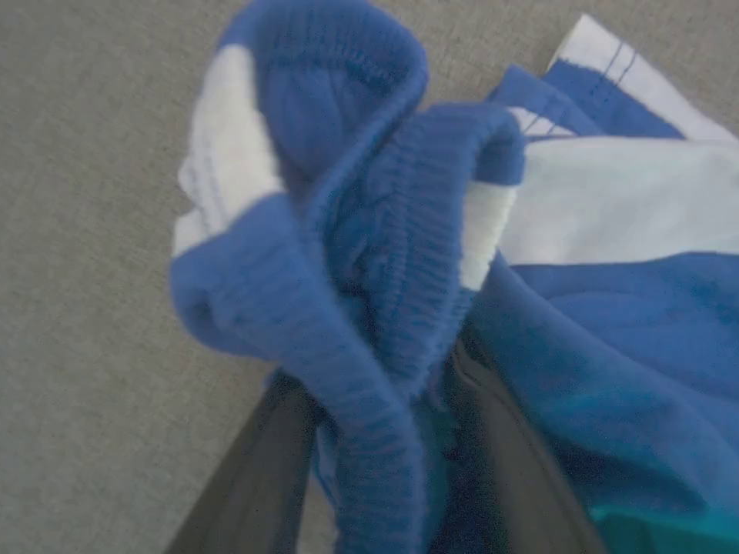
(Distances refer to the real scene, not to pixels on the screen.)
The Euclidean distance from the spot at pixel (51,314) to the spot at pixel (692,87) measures 22.0 cm.
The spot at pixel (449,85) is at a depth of 11.9 cm.
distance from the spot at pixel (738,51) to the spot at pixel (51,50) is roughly 23.0 cm
